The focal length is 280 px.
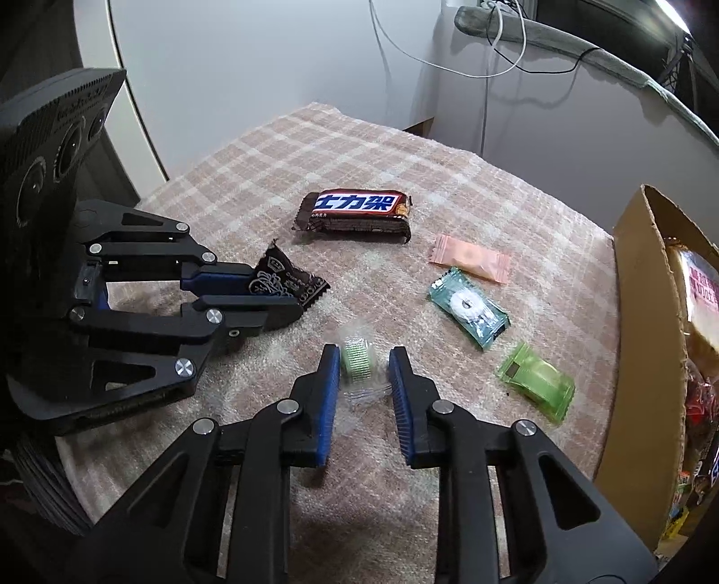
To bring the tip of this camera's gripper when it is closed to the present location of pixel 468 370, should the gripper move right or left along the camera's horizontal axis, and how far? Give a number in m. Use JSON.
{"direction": "right", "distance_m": 0.049}

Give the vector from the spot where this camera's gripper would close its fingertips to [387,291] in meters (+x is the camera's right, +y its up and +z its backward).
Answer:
(0.013, 0.032, -0.018)

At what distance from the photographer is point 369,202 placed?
16.4 cm

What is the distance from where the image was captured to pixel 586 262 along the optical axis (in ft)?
0.51

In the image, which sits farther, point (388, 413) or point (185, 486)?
point (388, 413)

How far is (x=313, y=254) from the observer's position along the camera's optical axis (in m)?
0.17

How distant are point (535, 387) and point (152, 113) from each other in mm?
391

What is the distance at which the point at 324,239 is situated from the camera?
0.17 metres

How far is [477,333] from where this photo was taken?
12.6 cm

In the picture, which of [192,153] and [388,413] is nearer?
[388,413]

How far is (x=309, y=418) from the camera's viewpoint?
0.249 feet

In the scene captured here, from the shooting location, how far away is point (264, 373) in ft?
0.40

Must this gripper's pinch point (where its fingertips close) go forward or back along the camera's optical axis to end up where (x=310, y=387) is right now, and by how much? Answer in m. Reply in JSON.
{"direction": "back", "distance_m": 0.038}

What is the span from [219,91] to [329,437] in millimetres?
349

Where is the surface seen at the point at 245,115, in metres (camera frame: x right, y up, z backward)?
(-0.146, 0.213, -0.281)

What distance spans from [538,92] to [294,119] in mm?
487

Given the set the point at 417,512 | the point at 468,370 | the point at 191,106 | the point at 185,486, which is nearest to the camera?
the point at 185,486

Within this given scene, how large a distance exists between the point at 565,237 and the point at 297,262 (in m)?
0.20

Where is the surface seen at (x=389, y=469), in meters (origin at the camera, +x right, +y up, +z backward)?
(0.012, -0.076, -0.095)

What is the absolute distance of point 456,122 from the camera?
0.57m

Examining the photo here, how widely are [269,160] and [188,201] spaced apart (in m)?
0.09

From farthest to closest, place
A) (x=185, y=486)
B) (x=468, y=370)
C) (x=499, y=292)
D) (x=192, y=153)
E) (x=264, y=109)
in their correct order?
1. (x=264, y=109)
2. (x=192, y=153)
3. (x=499, y=292)
4. (x=468, y=370)
5. (x=185, y=486)

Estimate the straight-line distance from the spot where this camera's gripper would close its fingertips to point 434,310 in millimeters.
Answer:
45

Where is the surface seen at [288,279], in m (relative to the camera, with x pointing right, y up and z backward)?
(-0.036, 0.002, -0.135)

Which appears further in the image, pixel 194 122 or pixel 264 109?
pixel 264 109

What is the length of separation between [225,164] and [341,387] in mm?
247

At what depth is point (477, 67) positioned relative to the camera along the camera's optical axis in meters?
0.42
